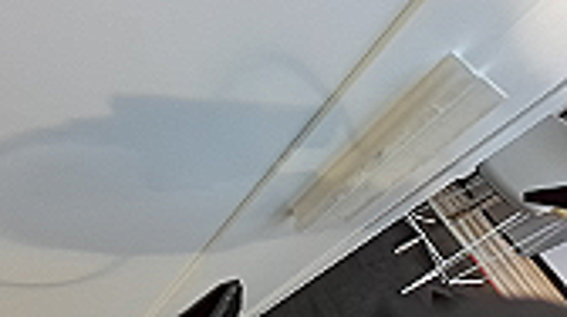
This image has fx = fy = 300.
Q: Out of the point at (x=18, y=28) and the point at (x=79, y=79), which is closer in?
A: That would be the point at (x=18, y=28).
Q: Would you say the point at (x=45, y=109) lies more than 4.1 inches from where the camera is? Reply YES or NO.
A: YES
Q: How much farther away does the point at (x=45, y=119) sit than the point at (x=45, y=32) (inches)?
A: About 1.1 inches.
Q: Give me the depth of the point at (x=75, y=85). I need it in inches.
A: That's 5.8 inches.
